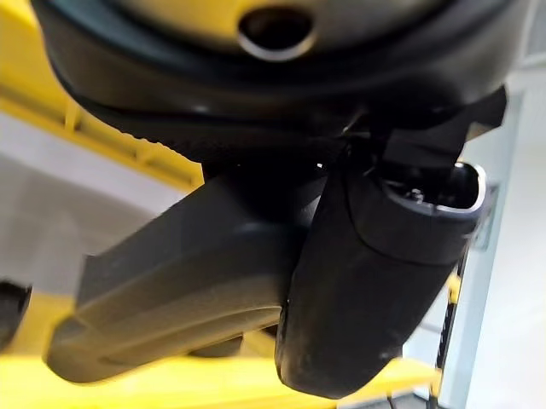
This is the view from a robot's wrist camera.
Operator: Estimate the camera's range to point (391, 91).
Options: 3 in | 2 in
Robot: 2 in
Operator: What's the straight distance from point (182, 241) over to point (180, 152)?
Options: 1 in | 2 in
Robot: 1 in
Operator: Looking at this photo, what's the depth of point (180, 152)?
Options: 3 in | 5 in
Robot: 3 in
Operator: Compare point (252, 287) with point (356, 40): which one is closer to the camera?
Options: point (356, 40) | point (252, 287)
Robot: point (356, 40)
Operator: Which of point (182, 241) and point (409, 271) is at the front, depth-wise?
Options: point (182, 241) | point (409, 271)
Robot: point (409, 271)
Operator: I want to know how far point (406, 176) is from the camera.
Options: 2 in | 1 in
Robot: 2 in
